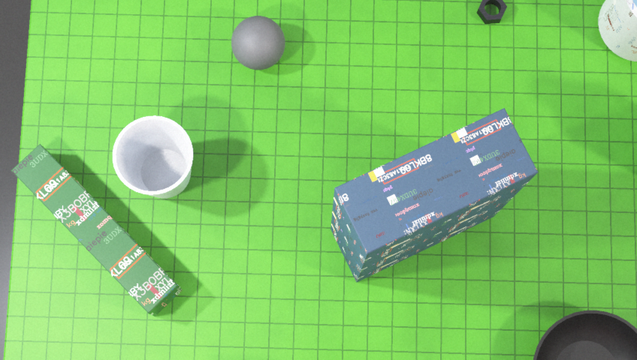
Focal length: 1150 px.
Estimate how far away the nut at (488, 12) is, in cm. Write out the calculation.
True span ≈ 2.7 cm
Opposite edges: (477, 12), (504, 12)
Apparent span = 504 − 477 = 27 px
Depth = focal length × true span ÷ apparent span = 1150 × 2.7 ÷ 27 = 115.0 cm
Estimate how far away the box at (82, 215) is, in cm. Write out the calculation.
True span ≈ 19.7 cm
Opposite edges: (25, 157), (167, 303)
Apparent span = √((167 − 25)² + (303 − 157)²) = 204 px
Depth = focal length × true span ÷ apparent span = 1150 × 19.7 ÷ 204 = 111.1 cm
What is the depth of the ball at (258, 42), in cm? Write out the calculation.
True span ≈ 5.2 cm
Opposite edges: (231, 42), (285, 42)
Apparent span = 285 − 231 = 54 px
Depth = focal length × true span ÷ apparent span = 1150 × 5.2 ÷ 54 = 110.7 cm
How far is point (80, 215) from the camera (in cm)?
109.0
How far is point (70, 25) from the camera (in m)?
1.17
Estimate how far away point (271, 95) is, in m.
1.16
